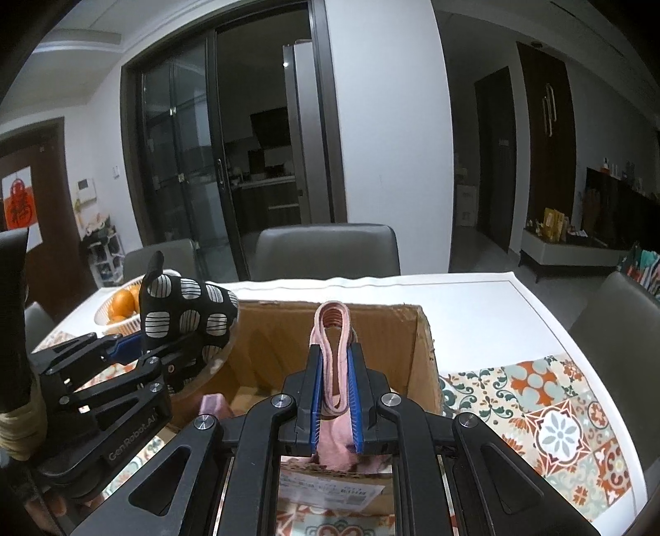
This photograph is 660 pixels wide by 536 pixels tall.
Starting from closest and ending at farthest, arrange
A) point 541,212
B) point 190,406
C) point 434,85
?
point 190,406 → point 434,85 → point 541,212

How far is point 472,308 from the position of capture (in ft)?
1.405

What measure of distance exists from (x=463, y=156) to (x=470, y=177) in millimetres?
291

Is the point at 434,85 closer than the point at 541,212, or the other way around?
the point at 434,85

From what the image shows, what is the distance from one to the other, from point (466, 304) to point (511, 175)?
250.6 cm

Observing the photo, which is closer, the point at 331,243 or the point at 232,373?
the point at 232,373

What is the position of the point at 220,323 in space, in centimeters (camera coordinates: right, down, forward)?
(-8.3, 2.9, 17.3)

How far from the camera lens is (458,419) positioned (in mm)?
64

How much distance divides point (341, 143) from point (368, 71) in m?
0.431

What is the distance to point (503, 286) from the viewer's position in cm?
48.0

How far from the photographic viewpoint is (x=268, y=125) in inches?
111.64

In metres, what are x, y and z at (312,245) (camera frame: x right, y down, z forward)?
(-0.051, -0.094, 0.609)

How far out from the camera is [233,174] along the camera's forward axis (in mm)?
3127

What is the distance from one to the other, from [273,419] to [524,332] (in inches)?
17.70

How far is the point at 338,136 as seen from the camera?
111.5 cm

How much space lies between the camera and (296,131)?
131.2cm

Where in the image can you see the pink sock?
[333,371]

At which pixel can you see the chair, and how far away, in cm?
[328, 251], 60.2 cm

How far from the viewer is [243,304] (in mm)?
240
